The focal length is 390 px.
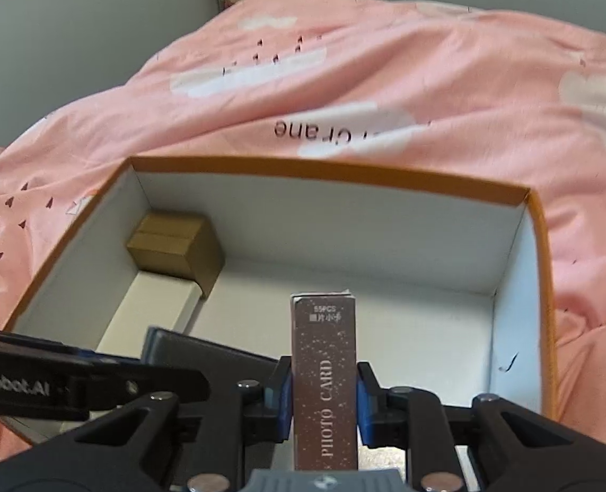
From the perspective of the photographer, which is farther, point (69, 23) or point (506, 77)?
point (69, 23)

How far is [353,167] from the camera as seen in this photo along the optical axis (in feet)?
0.79

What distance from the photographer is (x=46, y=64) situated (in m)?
1.13

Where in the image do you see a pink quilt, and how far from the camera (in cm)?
[439, 78], 39.3 cm

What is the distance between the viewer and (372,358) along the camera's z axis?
0.27m

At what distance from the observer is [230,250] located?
0.34 metres

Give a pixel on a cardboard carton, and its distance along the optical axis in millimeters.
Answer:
(177,247), 294 millimeters

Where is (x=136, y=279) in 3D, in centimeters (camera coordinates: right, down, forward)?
(-14.1, 2.6, 31.5)

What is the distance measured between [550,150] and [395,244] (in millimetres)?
203

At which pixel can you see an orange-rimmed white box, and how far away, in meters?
(537, 215), 0.197 meters

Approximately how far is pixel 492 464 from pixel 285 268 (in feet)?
0.91

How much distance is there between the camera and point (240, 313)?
31.5 centimetres

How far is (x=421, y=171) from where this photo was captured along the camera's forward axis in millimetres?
227

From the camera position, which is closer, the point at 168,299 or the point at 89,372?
the point at 89,372

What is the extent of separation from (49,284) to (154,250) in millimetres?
90

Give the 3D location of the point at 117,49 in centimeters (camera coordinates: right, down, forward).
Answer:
(-78.5, -83.7, 139.9)

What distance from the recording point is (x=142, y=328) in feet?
0.94

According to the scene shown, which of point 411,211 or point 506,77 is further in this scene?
point 506,77

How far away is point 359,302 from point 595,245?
0.724 ft

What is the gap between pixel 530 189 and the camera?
208 millimetres
